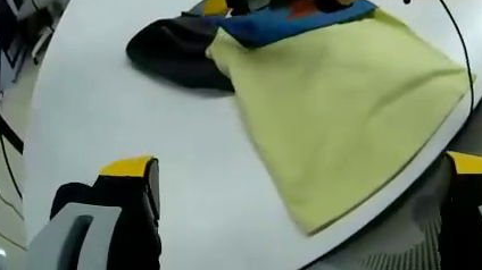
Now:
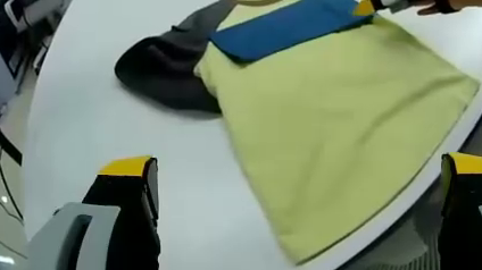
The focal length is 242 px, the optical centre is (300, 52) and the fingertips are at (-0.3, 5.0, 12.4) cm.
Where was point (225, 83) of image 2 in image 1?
[236, 65]
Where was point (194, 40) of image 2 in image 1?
[205, 24]
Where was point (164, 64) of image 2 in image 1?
[176, 45]
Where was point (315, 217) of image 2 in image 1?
[324, 189]
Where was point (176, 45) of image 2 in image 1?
[188, 28]
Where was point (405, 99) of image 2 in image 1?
[405, 86]
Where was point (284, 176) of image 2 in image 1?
[294, 150]
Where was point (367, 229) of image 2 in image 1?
[372, 203]
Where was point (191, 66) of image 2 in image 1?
[203, 48]
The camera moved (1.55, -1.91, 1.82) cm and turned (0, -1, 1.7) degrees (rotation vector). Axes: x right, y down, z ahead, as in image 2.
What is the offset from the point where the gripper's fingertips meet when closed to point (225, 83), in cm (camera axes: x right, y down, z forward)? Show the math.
Same point in image 1: (236, 65)
Lens distortion: too large to triangulate
Estimated depth ≈ 27.6 cm
Right of the camera ≈ -8.9 cm
Down from the camera ≈ 3.7 cm
From the fingertips = (right, down, depth) − fingertips = (-8.9, 3.7, 27.6) − (-0.3, 5.0, 12.4) = (-8.6, -1.3, 15.2) cm
Would closing now pinch that exact spot? no
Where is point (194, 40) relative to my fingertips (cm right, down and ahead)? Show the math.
Same point in image 1: (205, 24)
Lens distortion: too large to triangulate
Estimated depth ≈ 33.2 cm
Right of the camera ≈ -15.6 cm
Down from the camera ≈ -1.9 cm
From the fingertips = (right, down, depth) − fingertips = (-15.6, -1.9, 33.2) − (-0.3, 5.0, 12.4) = (-15.3, -6.9, 20.8) cm
Would closing now pinch that exact spot? no
